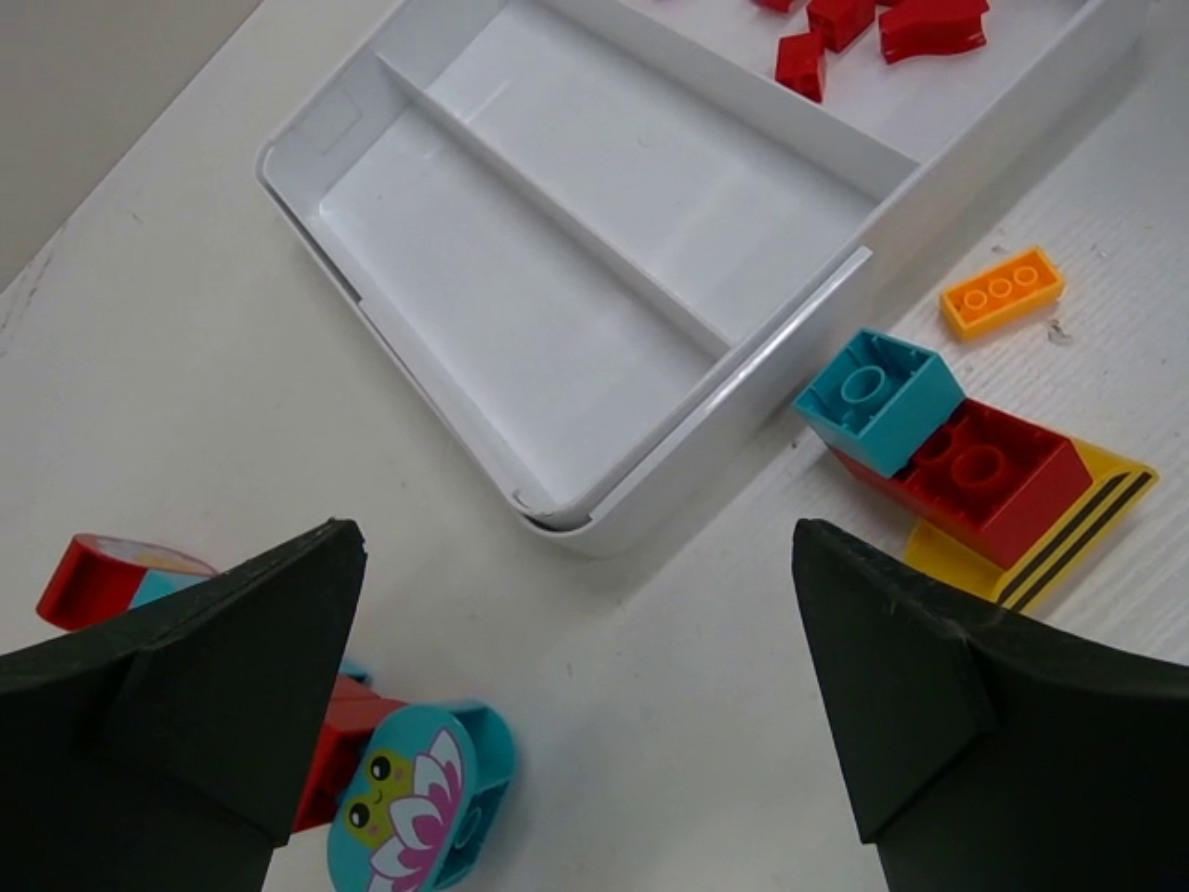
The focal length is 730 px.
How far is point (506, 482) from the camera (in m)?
0.234
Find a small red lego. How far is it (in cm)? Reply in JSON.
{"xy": [803, 51], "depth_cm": 27.1}
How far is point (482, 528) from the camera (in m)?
0.285
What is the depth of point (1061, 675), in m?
0.068
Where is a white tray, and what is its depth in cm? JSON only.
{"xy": [604, 240], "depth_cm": 28.1}
